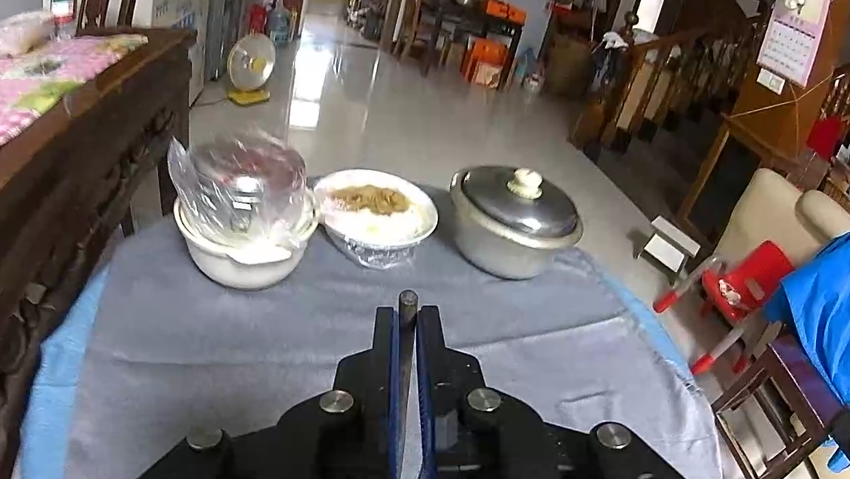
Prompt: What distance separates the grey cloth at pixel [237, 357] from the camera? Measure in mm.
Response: The camera is 414 mm from the grey cloth at pixel [237, 357].

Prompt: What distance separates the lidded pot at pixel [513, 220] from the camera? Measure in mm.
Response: The camera is 581 mm from the lidded pot at pixel [513, 220].

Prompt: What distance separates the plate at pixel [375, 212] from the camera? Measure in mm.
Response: The camera is 672 mm from the plate at pixel [375, 212].

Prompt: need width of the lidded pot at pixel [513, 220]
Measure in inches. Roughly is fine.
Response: Roughly 8 in.

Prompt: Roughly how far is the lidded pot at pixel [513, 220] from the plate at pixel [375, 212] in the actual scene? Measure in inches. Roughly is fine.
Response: Roughly 9 in in a straight line.

